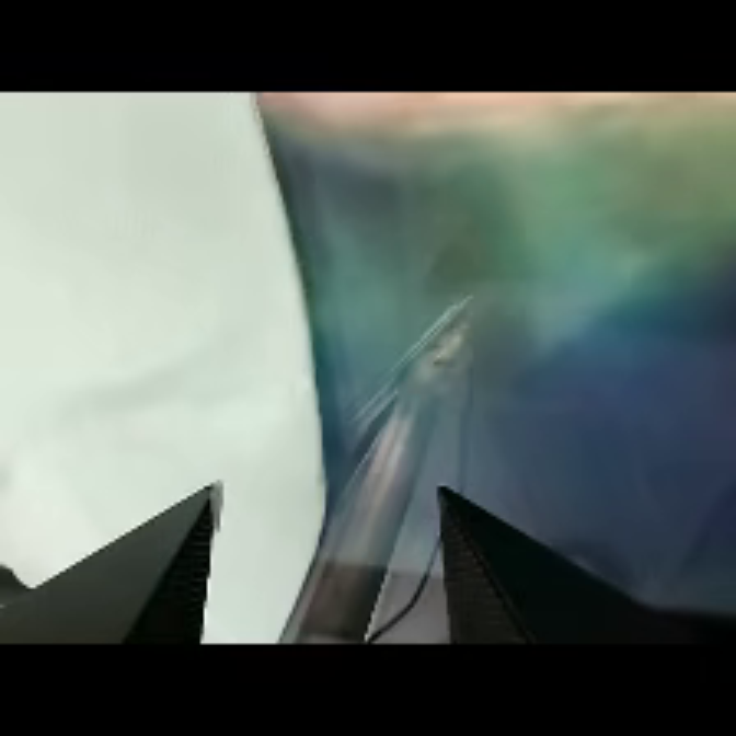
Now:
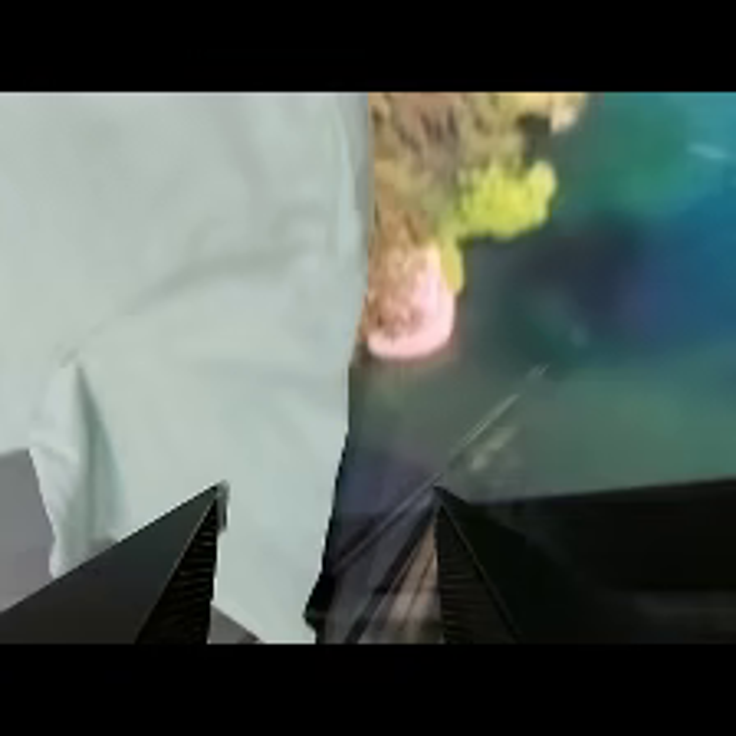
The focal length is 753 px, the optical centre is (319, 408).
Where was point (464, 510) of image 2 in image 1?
on the gripper
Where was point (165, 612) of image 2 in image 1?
on the gripper
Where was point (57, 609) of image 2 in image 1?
on the gripper
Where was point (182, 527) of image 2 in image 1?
on the gripper
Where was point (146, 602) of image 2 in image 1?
on the gripper
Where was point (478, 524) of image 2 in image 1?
on the gripper
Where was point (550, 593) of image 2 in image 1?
on the gripper
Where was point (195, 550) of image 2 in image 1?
on the gripper
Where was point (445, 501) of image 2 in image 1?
on the gripper
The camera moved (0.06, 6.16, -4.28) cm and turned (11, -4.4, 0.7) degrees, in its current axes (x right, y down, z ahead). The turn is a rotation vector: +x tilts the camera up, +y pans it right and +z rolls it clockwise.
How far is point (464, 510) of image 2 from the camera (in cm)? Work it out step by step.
In image 1: it moves with the camera, so can't triangulate
Depth ~ 17.9 cm
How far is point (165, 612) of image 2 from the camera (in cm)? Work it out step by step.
In image 1: it moves with the camera, so can't triangulate
Depth ~ 14.9 cm
